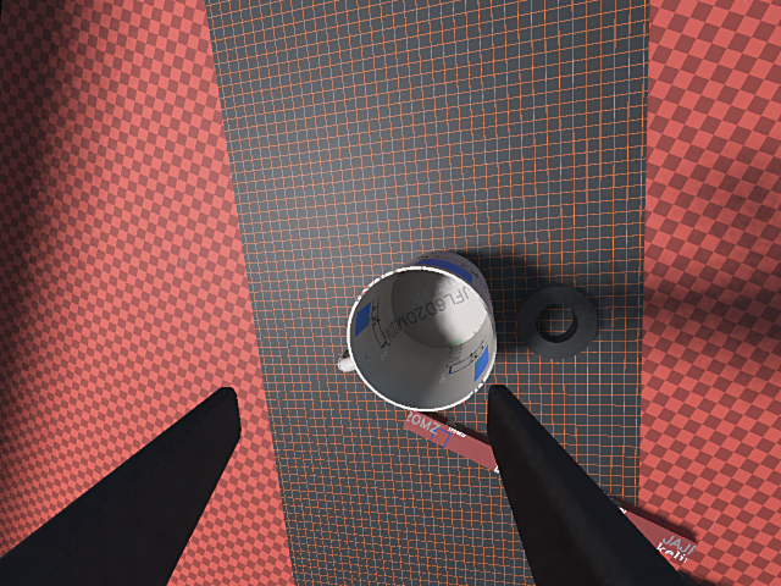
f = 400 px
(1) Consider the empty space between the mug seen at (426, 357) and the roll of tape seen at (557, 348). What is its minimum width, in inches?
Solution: 0.9 inches
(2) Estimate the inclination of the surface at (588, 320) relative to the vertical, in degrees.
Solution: 90 degrees
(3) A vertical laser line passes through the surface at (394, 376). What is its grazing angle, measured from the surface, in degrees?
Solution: 0 degrees
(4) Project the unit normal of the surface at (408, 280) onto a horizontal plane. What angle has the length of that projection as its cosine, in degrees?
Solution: 90 degrees
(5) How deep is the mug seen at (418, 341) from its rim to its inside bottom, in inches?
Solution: 4.5 inches
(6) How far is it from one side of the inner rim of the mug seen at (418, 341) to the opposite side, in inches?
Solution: 3.4 inches
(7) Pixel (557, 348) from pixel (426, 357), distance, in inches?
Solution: 4.1 inches
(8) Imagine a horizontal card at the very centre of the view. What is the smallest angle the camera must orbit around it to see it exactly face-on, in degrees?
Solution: 17 degrees
